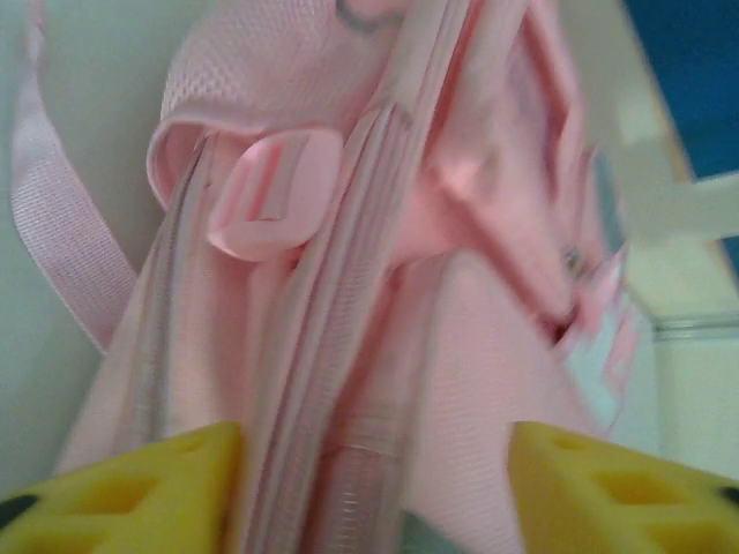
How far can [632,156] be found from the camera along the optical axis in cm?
44.6

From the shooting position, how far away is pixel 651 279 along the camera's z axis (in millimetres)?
659

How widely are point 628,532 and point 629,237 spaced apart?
1.973 ft

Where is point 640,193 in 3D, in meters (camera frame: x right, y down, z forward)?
(0.296, -0.091, 0.493)

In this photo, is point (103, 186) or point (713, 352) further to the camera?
point (713, 352)

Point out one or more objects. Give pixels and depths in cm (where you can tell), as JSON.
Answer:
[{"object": "pink buckle", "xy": [271, 196]}, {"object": "loose strap", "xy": [64, 219], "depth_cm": 15.8}]

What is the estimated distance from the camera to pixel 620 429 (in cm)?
56.3

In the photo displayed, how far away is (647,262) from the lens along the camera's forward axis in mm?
618

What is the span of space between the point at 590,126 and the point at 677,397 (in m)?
0.54

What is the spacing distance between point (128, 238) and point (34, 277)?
0.03 metres

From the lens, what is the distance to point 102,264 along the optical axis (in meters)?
0.16

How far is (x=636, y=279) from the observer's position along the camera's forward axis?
26.22 inches

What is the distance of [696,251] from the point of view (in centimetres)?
57.1

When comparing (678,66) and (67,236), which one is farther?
(678,66)

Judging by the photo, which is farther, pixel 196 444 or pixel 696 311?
pixel 696 311

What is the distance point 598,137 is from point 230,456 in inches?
17.99

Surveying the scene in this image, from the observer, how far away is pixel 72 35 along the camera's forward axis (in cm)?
16.9

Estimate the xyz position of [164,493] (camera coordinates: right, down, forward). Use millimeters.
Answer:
(-30, 32, 66)
